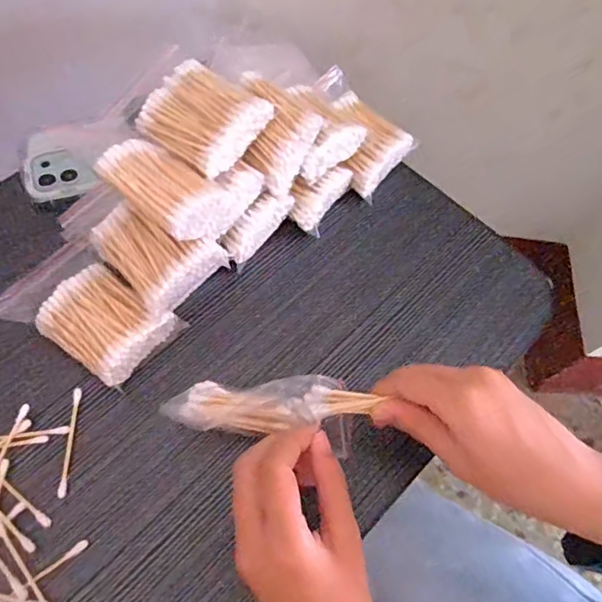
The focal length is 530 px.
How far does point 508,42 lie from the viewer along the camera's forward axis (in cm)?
53.5

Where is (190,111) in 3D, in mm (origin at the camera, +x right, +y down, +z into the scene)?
(-75, -128, 359)

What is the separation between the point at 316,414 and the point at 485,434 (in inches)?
3.60

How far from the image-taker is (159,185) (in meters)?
0.318

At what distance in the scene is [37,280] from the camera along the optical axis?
37.2 cm

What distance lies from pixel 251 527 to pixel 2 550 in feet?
0.521

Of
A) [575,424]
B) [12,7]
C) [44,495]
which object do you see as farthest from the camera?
[575,424]

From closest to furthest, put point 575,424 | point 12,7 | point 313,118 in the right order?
1. point 313,118
2. point 12,7
3. point 575,424

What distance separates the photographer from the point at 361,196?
17.32 inches

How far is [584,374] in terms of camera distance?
0.880m

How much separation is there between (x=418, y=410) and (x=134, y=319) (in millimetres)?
193

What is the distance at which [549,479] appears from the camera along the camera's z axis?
10.72 inches

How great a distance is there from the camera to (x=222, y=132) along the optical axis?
34.7cm

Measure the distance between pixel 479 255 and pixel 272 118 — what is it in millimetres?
196

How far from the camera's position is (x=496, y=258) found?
0.426 meters

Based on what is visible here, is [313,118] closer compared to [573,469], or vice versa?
[573,469]

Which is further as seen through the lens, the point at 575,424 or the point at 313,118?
the point at 575,424

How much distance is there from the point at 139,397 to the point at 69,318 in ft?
0.233

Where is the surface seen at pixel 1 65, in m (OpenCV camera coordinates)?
(-0.398, -0.313, 0.706)

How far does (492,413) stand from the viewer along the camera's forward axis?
0.275 m

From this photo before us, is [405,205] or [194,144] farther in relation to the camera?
[405,205]

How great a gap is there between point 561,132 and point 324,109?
1.195 feet

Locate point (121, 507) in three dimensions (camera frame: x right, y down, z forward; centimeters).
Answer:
(-11.4, 13.1, 33.7)
